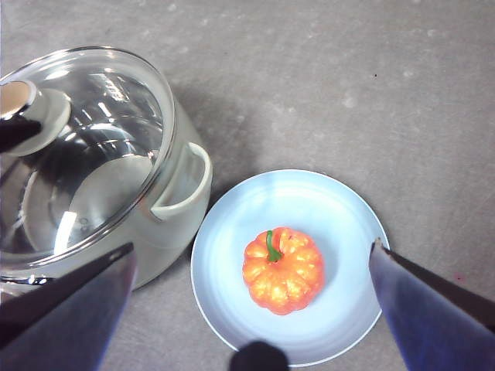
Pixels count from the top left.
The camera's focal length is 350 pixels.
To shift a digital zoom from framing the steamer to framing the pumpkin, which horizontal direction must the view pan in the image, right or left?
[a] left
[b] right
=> [b] right
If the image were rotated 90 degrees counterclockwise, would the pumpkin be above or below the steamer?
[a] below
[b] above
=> [b] above
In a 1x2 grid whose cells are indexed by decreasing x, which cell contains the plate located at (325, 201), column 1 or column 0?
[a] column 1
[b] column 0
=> [b] column 0
